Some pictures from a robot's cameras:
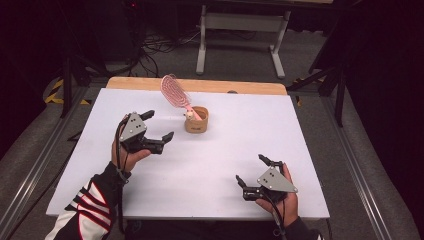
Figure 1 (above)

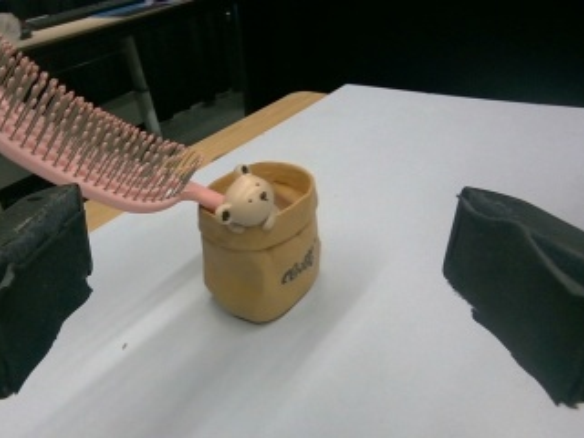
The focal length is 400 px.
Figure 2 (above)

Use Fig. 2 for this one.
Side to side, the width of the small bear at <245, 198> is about 1.2 in.
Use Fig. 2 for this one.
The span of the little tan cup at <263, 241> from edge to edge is 3.0 in.
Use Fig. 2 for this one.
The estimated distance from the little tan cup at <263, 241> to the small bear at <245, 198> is 1.3 in.
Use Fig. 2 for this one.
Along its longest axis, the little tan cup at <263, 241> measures 4.3 in.
